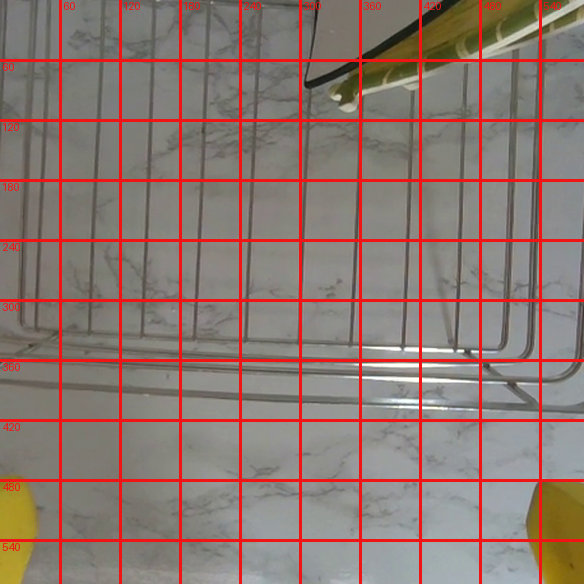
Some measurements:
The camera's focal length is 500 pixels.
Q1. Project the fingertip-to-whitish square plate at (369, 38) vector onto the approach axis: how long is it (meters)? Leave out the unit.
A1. 0.20

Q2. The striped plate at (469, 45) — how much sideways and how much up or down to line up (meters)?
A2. right: 0.08; up: 0.09

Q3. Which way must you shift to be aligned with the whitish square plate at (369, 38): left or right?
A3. right

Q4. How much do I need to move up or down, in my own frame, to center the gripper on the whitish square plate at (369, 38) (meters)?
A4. up: 0.09

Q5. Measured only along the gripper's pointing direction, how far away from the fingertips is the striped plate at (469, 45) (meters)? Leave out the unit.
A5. 0.17

